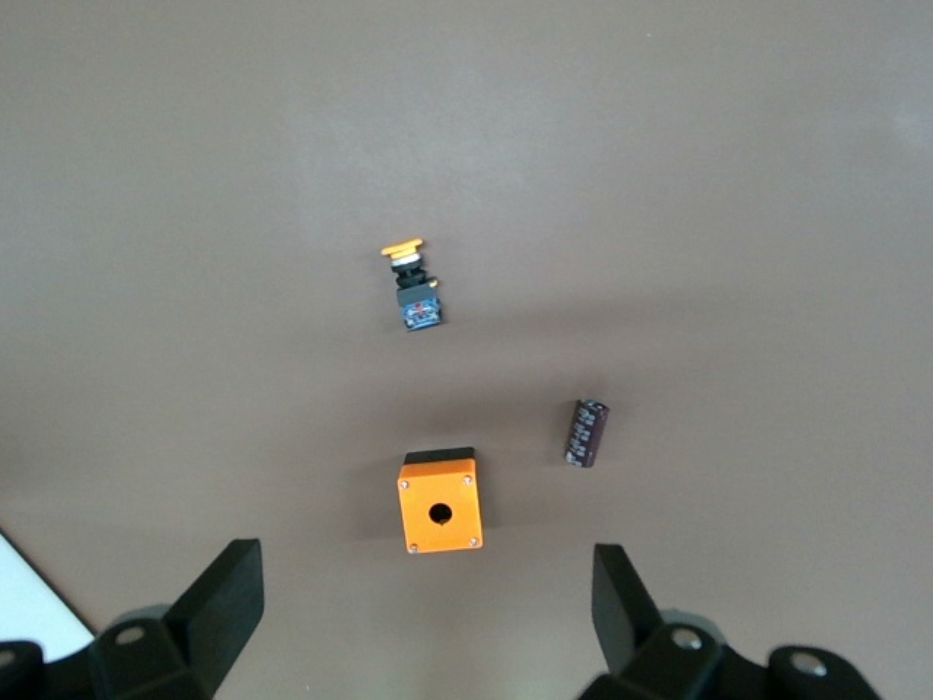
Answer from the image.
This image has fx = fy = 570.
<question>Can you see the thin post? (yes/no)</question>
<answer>no</answer>
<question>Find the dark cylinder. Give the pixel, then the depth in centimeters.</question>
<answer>588,433, 54 cm</answer>
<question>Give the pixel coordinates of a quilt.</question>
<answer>no quilt visible</answer>
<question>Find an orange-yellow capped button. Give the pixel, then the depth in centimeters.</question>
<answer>414,285, 51 cm</answer>
